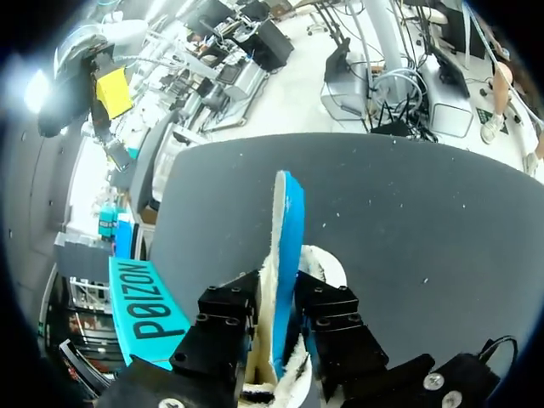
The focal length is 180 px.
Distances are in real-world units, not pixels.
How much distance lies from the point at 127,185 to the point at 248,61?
6.201ft

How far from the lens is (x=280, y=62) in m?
1.488

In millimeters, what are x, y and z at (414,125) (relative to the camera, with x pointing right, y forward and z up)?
(680, 641, 433)

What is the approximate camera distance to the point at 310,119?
3.803 feet

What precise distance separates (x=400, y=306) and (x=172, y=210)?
50.3 centimetres

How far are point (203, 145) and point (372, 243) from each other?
1.341 ft

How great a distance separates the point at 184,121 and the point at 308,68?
2422 millimetres

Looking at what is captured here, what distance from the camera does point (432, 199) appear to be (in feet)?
0.398

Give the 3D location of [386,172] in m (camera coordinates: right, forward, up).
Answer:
(0.105, 0.153, 0.038)

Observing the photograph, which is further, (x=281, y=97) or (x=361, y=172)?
(x=281, y=97)

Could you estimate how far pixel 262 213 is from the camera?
0.760 ft

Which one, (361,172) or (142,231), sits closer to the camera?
(361,172)

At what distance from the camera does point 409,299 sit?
0.115 meters

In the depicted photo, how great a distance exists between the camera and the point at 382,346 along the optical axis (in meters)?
0.114

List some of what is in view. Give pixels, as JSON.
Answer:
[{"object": "insole", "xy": [286, 239]}]

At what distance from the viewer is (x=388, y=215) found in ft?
0.476

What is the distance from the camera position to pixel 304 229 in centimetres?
19.2

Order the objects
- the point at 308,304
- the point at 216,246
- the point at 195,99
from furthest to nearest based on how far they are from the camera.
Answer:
the point at 195,99 → the point at 216,246 → the point at 308,304
